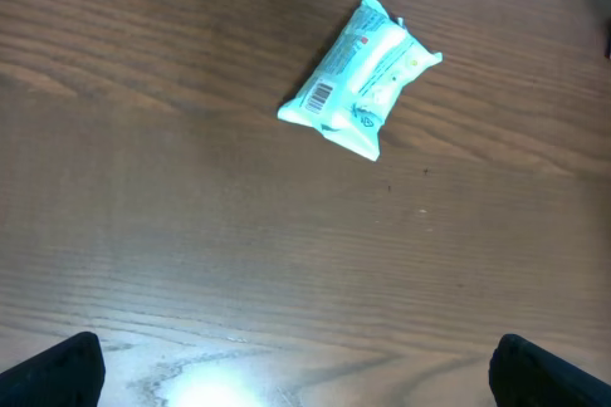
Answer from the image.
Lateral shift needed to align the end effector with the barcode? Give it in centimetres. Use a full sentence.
The lateral shift required before the jaws line up with the barcode is 2.2 centimetres to the right.
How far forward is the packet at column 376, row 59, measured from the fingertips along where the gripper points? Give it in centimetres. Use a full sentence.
The along-axis distance from the fingertips to the packet at column 376, row 59 works out to 26.8 centimetres.
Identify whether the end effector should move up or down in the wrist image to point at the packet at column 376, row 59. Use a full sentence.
Going by the hand-eye camera, the hand must shift toward the packet at column 376, row 59 up.
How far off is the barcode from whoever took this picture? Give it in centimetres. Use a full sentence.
Looking through the camera, the barcode is about 30.8 centimetres away.
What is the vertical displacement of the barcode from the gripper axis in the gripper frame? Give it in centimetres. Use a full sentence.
From the hand camera's perspective, the barcode is offset from the gripper centerline by 2.0 centimetres up.
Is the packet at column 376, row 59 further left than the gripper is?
no
